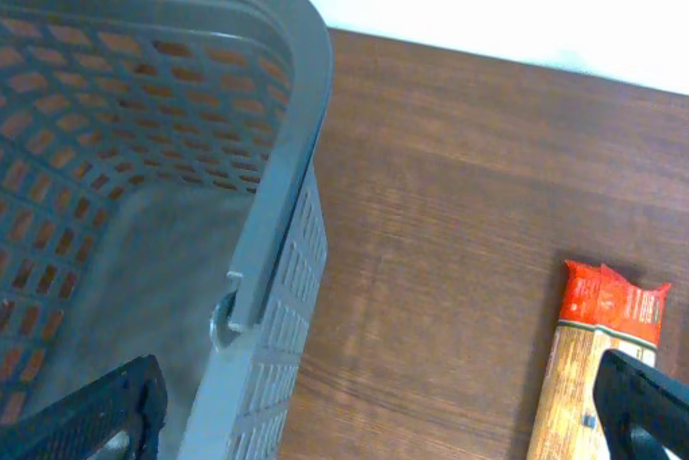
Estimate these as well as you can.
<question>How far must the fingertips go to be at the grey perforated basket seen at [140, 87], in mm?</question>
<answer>It's 305 mm.</answer>
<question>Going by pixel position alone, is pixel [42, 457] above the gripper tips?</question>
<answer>No.</answer>
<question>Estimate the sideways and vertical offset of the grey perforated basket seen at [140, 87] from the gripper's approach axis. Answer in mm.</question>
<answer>It's 173 mm left and 22 mm up in the gripper's frame.</answer>
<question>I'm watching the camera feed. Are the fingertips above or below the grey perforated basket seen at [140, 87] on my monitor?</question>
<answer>The fingertips appear below the grey perforated basket seen at [140, 87] in the shot.</answer>
